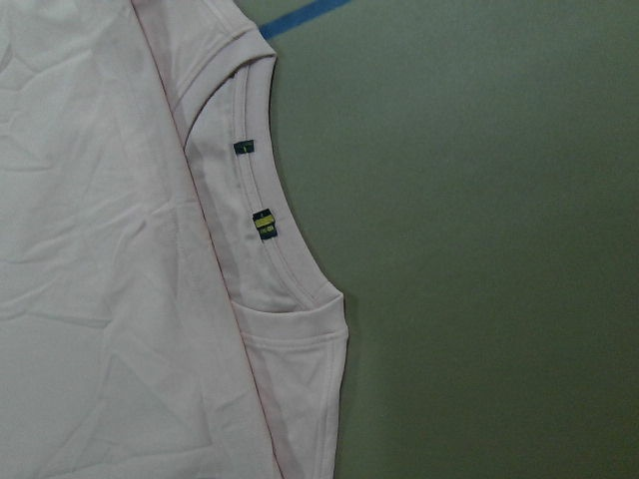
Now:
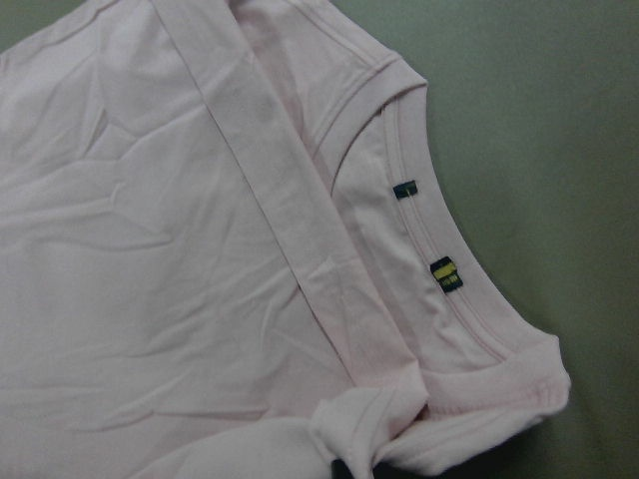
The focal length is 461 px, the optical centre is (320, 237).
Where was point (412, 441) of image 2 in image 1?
out of view
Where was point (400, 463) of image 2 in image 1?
out of view
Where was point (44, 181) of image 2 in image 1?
out of view
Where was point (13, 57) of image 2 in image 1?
out of view
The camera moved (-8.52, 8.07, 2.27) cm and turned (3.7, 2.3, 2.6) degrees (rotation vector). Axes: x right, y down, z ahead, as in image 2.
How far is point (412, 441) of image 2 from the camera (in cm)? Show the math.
Same point in image 1: out of view, so can't triangulate
Depth ≈ 20.5 cm
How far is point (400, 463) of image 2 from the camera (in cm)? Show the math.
Same point in image 1: out of view, so can't triangulate
Depth ≈ 20.1 cm
